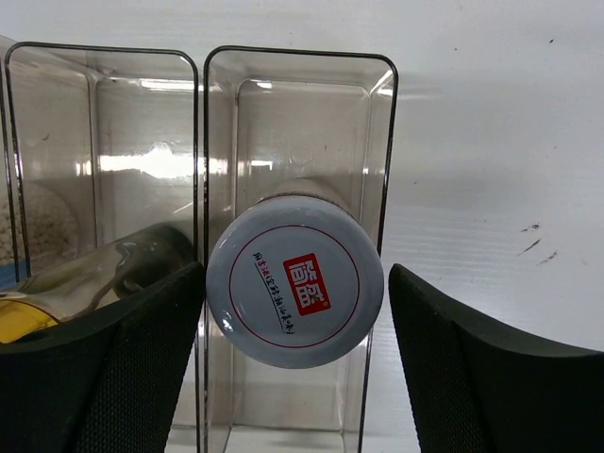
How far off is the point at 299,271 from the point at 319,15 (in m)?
0.149

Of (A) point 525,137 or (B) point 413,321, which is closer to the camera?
(B) point 413,321

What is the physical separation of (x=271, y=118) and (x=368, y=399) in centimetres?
18.9

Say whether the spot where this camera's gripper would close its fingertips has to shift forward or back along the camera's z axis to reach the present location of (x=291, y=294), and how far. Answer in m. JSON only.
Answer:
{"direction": "back", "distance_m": 0.023}

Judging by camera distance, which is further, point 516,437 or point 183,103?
point 183,103

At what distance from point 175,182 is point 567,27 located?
0.236 metres

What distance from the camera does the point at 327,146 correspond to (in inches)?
8.36

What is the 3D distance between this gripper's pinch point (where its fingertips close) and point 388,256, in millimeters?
93

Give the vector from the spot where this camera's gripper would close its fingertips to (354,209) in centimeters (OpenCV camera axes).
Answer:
(3.2, -2.7, 7.1)

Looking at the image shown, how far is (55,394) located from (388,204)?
18.4cm

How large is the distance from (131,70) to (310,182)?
0.380ft

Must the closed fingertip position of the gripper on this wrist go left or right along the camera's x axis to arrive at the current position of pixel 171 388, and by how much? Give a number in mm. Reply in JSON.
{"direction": "left", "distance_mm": 37}

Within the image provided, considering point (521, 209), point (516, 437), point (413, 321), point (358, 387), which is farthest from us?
point (358, 387)

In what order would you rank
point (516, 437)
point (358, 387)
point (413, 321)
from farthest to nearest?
point (358, 387)
point (413, 321)
point (516, 437)

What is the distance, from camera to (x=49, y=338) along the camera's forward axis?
0.242 feet

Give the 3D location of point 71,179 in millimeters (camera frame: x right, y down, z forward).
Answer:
(-140, -26, 215)

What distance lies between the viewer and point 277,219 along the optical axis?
121 mm

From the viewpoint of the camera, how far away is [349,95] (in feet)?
0.679

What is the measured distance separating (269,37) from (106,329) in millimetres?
175

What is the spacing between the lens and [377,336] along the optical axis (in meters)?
0.235

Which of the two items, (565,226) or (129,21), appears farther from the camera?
(565,226)

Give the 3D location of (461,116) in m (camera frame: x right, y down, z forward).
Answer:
(0.086, -0.061, 0.209)

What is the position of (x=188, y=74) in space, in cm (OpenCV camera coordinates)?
(-6.7, -8.3, 20.3)

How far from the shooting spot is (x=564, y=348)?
6.8 centimetres

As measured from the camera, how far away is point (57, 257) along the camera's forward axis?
0.205 m

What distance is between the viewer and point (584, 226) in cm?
22.1

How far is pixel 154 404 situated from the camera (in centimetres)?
10.3
